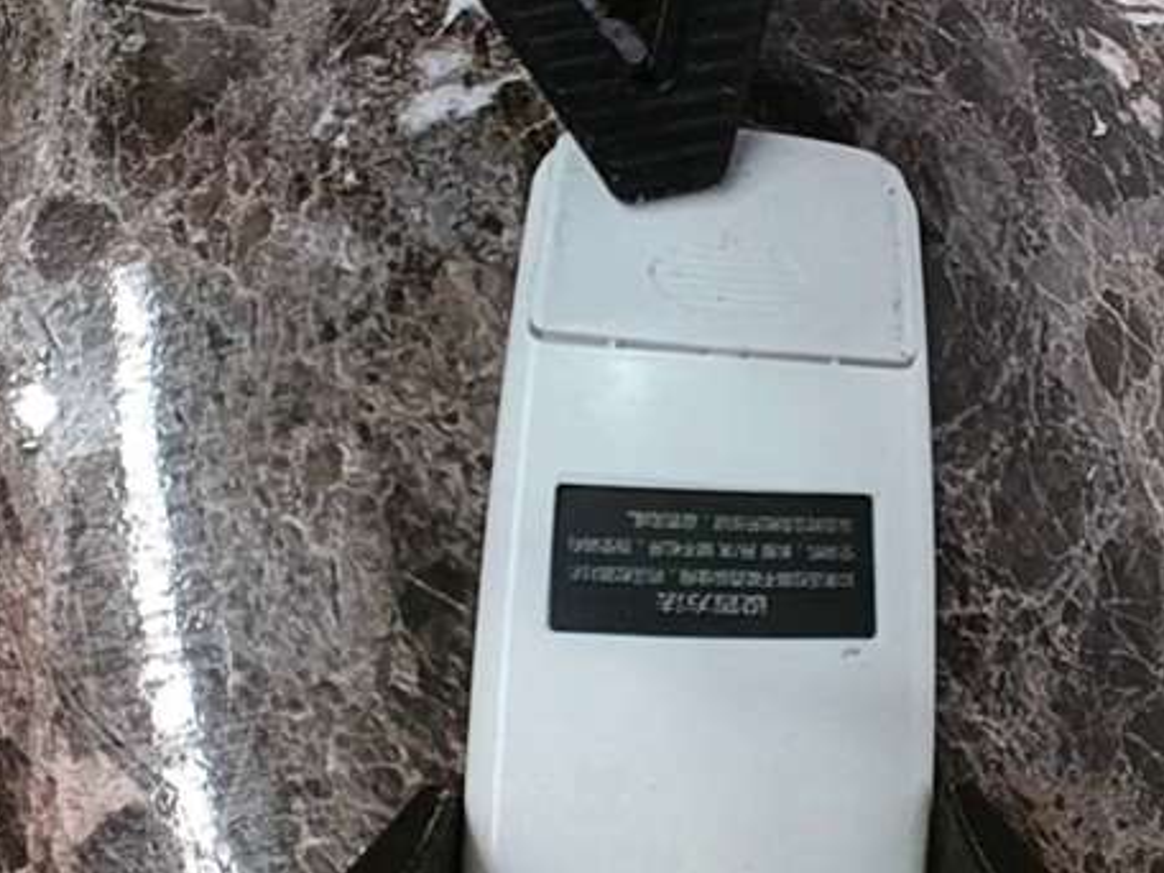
Operator: What's the grasp width for the black label? Report lengths in meters.
Robot: 0.017 meters
Operator: For this image, determine the depth of the black label. Report lengths in meters.
Robot: 0.097 meters
Operator: How long do you think the black label is? Report lengths in meters.
Robot: 0.037 meters
Operator: What's the distance to the battery cover from the camera position? Report lengths in meters.
Robot: 0.111 meters
Operator: What's the distance to the remote control from the camera position? Report lengths in meters.
Robot: 0.104 meters
